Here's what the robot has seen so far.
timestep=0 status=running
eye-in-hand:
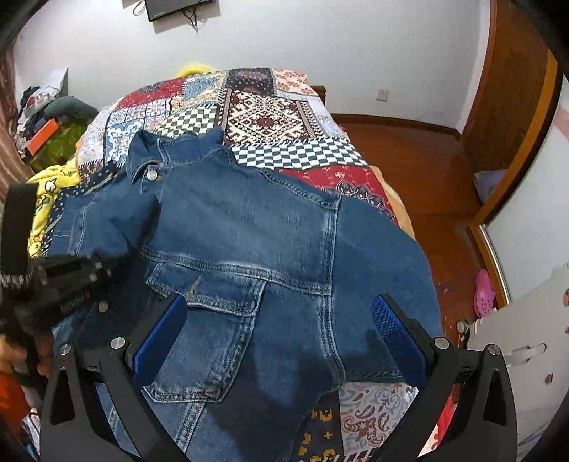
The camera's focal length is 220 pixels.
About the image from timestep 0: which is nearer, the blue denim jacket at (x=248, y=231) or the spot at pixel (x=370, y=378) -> The spot at pixel (x=370, y=378).
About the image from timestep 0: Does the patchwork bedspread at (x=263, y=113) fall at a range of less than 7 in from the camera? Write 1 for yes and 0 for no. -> 0
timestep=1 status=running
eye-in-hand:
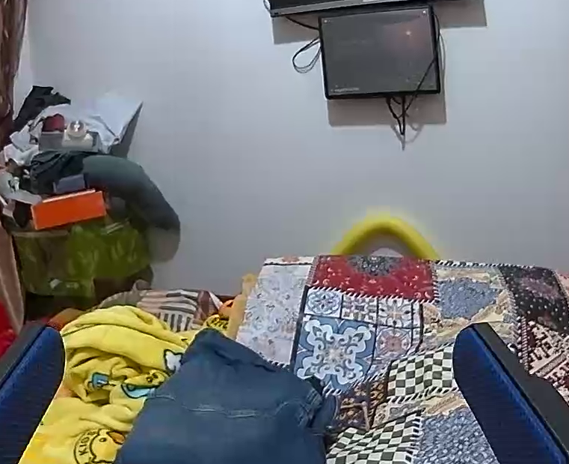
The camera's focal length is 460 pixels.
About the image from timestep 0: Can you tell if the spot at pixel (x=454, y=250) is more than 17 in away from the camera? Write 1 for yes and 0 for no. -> 1
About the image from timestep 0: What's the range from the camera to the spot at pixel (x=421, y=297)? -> 8.1 in.
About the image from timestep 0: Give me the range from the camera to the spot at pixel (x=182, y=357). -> 6.2 in.
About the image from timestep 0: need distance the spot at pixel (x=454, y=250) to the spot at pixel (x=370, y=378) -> 40.4 in.
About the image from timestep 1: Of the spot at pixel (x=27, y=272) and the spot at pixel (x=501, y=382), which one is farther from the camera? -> The spot at pixel (x=27, y=272).
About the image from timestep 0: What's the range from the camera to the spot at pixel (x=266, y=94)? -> 19.5 in.
